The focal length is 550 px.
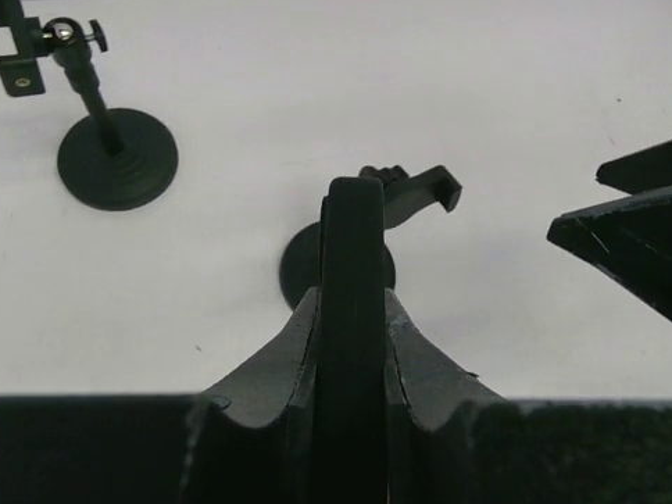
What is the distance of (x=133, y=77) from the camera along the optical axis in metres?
0.591

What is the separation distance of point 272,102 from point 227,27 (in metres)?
0.117

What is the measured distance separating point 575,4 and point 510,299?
45.6 centimetres

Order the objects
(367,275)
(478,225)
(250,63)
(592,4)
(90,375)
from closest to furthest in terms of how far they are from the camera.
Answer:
(367,275), (90,375), (478,225), (250,63), (592,4)

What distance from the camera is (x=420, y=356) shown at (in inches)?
3.79

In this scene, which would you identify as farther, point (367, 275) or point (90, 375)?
point (90, 375)

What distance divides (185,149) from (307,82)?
15.9 centimetres

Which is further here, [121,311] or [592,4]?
[592,4]

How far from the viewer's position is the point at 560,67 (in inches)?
26.71

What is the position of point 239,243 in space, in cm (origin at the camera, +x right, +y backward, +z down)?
(-9.3, -53.4, -0.8)

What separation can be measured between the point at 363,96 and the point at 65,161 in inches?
12.49

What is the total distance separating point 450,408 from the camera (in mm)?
71

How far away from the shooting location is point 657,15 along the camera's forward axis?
74.1 cm

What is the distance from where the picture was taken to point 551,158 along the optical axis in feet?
2.038

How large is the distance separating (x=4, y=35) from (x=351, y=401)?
0.665 meters

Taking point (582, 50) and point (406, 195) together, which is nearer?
point (406, 195)

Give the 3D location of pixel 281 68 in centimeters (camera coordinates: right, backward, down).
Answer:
(-6.2, -61.9, -20.9)

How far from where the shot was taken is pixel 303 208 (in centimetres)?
55.7

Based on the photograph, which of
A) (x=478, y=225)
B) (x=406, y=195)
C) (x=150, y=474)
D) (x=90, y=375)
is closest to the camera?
(x=150, y=474)

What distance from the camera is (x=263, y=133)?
0.584 metres

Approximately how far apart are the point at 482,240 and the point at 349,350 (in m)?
0.496

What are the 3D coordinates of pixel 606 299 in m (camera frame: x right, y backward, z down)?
(0.285, -0.561, 0.050)

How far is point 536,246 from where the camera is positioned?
57.4 cm
